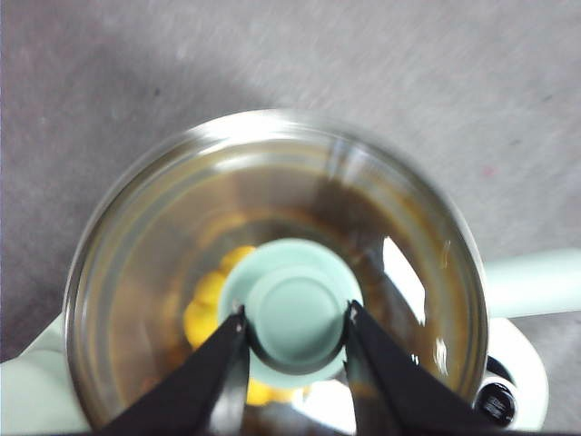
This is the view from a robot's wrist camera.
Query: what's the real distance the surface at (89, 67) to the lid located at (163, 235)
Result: 23.2 cm
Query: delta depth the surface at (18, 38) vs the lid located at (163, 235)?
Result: 16.1 cm
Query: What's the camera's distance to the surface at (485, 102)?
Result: 35.1 cm
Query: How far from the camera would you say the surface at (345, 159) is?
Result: 17.2 cm
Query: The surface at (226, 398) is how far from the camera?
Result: 8.3 cm
